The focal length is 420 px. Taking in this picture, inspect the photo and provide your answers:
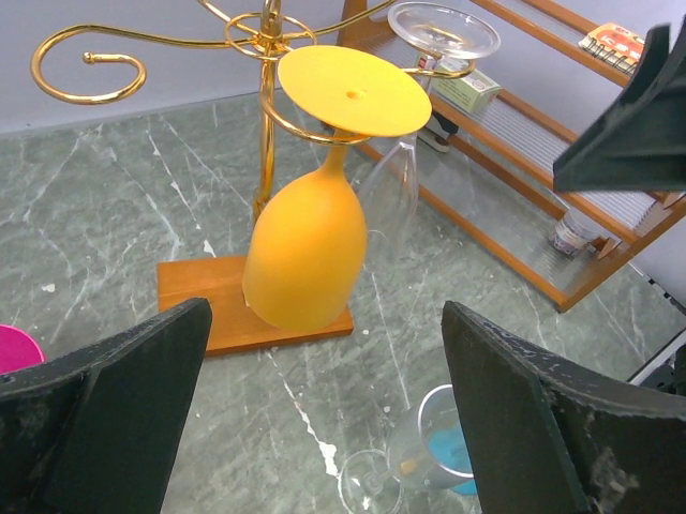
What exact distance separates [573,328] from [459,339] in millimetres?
546

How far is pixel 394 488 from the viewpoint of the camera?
0.414 meters

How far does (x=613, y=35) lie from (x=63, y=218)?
668mm

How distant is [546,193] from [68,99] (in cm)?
70.8

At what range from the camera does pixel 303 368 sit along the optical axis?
46.9cm

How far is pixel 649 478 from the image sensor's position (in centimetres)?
5.3

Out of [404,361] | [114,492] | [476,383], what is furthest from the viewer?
[404,361]

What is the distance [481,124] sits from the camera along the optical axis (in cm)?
56.5

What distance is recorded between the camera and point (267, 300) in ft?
0.916

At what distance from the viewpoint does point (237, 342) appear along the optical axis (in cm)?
45.1

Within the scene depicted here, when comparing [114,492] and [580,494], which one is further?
[114,492]

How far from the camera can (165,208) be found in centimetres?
56.2

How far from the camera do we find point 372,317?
0.527 m

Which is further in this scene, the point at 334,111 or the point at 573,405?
the point at 334,111

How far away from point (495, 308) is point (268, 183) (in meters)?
0.395

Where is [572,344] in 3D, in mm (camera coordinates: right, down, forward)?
(315, 115, 567)

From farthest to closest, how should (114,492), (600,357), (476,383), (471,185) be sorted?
1. (471,185)
2. (600,357)
3. (476,383)
4. (114,492)

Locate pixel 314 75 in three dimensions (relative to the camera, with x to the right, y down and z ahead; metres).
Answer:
(-0.013, -0.087, 0.197)

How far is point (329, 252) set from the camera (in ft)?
0.826

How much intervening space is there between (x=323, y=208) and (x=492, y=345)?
153 mm

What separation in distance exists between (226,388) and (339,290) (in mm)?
228

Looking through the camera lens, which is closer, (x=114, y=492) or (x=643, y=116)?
(x=114, y=492)

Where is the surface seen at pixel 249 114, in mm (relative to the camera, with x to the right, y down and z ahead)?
(-159, -251, 718)
